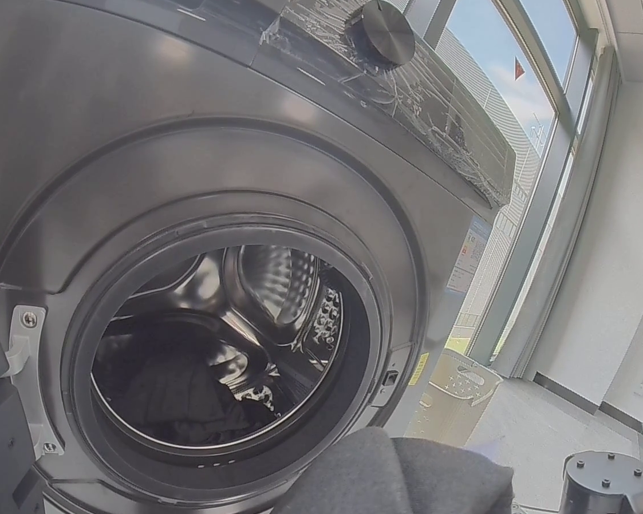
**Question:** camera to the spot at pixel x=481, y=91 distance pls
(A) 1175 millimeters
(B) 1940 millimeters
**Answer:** A

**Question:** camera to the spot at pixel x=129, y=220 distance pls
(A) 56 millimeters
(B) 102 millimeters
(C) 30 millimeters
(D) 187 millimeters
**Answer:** D

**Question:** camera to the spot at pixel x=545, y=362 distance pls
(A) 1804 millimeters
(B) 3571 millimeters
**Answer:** A

